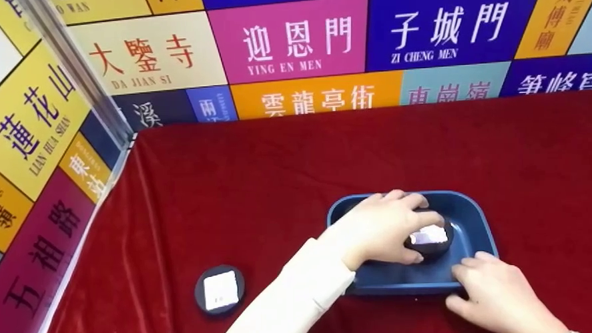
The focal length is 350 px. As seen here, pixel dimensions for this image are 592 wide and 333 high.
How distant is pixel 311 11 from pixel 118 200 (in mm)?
547

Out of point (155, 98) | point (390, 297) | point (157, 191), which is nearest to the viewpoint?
point (390, 297)

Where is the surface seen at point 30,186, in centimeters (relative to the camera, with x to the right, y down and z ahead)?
(-47.7, 3.7, 63.7)

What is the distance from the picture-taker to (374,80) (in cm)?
81.4

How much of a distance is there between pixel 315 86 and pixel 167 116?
0.373 meters

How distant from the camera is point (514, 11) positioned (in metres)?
0.691

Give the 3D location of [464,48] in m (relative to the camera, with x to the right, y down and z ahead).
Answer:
(0.353, -0.244, 0.749)

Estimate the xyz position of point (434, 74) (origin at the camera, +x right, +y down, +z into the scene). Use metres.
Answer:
(0.310, -0.203, 0.799)

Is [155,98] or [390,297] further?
[155,98]

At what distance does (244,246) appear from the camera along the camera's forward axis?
62.4 cm

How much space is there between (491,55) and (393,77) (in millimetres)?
202

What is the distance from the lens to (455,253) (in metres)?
0.569

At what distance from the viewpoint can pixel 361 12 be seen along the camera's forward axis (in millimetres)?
696

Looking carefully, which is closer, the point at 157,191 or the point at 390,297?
the point at 390,297

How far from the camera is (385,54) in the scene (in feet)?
2.504

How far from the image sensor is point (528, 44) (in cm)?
73.8

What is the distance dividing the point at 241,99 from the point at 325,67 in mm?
212

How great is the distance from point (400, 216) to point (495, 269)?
0.151 meters

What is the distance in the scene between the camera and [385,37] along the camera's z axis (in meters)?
0.734

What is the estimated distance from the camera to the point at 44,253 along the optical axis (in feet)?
2.123

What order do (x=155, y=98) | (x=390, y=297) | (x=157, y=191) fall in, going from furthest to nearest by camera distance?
1. (x=155, y=98)
2. (x=157, y=191)
3. (x=390, y=297)

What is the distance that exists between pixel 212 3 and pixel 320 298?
1.880 feet
